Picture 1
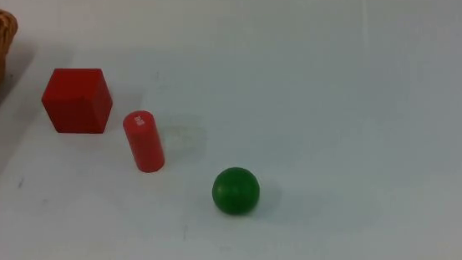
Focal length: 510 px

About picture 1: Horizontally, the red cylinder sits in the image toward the left.
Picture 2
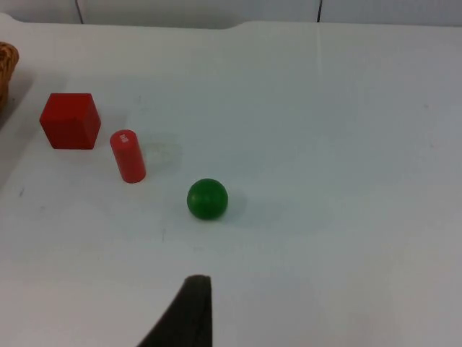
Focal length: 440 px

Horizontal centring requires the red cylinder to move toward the right.
